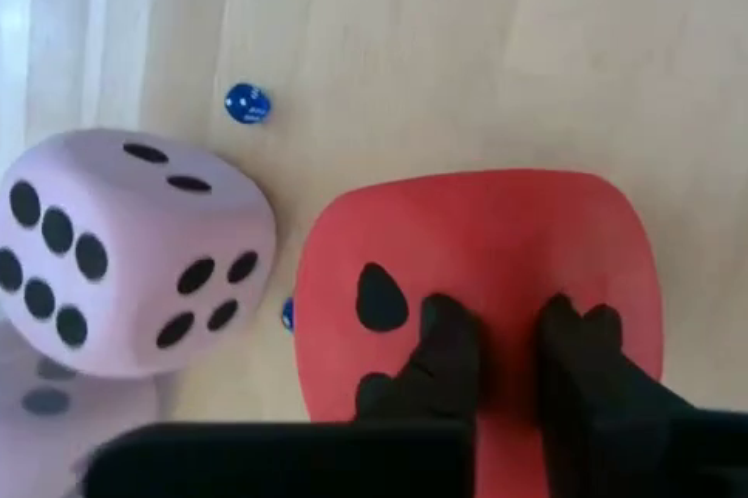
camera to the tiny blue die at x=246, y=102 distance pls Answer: 0.228 metres
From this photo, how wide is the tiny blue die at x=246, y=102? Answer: 0.021 metres
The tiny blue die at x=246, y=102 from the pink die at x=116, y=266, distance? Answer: 0.094 metres
